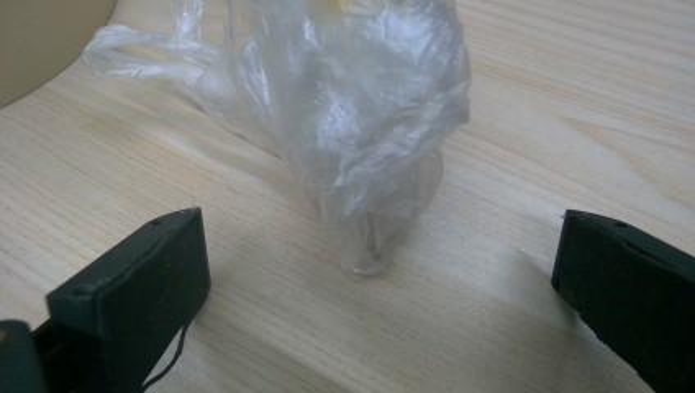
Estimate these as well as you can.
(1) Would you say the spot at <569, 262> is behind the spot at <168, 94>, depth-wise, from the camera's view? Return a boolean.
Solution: False
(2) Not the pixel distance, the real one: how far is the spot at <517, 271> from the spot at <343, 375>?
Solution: Just about 2 inches.
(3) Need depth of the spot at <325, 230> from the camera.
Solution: About 4 inches.
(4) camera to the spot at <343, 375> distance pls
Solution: Depth: 3 inches.
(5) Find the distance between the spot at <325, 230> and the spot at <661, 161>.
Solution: 4 inches
